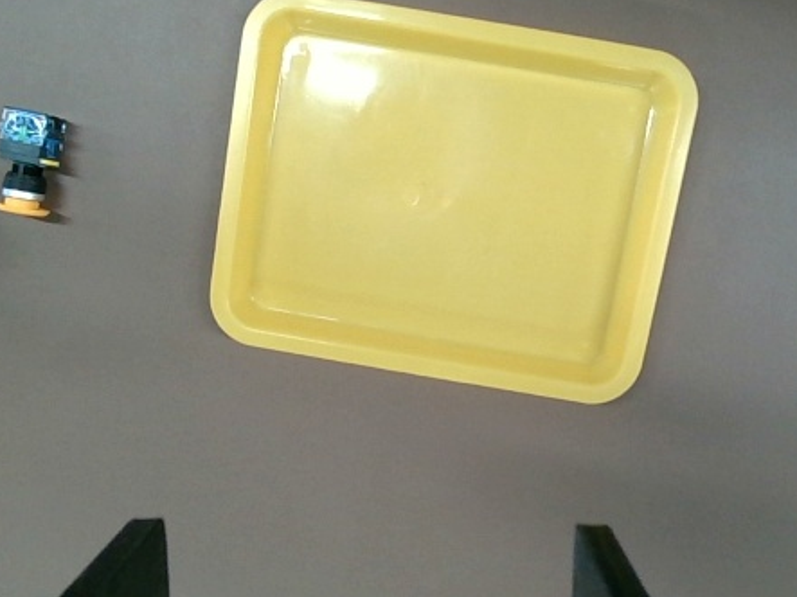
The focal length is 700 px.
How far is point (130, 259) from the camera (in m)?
0.561
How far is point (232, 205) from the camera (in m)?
0.526
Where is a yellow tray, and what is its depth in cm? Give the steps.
Location: (452, 187)
Edges: (227, 160), (669, 234)
Size in the image = sqrt((669 - 227)^2 + (234 - 160)^2) = 448 px
Real size: about 33.4 cm
Depth = focal length * real size / size in the image = 700 * 33.4 / 448 = 52.2 cm
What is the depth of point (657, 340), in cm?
55.2
